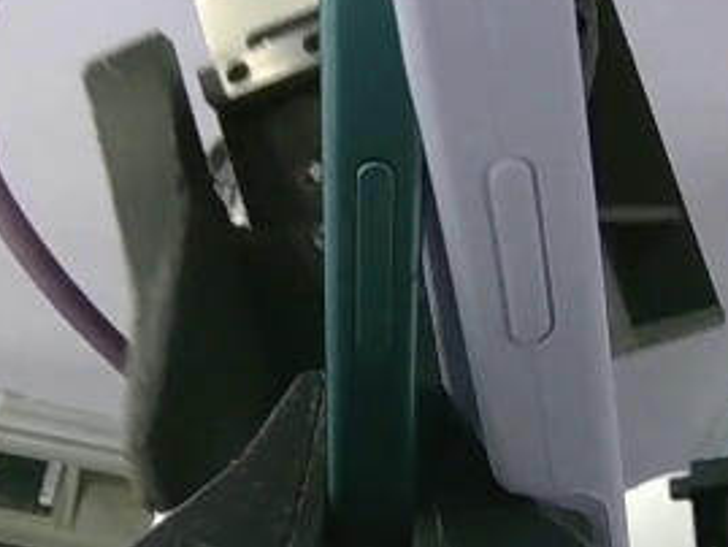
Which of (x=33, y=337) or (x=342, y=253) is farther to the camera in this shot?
(x=33, y=337)

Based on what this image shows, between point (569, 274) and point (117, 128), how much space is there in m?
0.17

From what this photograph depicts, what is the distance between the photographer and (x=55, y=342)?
77.7cm

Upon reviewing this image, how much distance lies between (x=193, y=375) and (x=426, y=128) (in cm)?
11.4

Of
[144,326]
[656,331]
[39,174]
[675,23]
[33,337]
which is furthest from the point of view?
[33,337]

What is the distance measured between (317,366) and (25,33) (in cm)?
49.4

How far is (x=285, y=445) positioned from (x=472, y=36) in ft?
0.17

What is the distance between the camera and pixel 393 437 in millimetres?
99

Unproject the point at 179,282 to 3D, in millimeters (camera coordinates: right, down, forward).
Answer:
(-33, 2, 195)

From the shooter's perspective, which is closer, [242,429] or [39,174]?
[242,429]

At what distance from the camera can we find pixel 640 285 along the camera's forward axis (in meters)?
0.21

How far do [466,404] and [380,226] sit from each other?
2.4cm

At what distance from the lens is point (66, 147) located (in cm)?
69.4

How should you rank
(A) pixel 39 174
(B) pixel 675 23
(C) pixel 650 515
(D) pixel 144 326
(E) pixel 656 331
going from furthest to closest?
(A) pixel 39 174
(B) pixel 675 23
(C) pixel 650 515
(E) pixel 656 331
(D) pixel 144 326

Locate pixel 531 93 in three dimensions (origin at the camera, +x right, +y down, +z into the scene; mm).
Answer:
(13, -14, 80)

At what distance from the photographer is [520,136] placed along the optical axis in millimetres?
81

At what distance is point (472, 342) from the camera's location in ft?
0.30

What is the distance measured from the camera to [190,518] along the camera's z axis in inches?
3.59

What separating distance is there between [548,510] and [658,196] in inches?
5.31

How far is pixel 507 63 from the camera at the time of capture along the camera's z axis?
7.9 cm

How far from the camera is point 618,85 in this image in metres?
0.22

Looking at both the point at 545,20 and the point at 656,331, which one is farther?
the point at 656,331

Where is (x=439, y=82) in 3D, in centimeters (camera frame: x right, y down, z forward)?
(0.6, -1.4, 8.0)
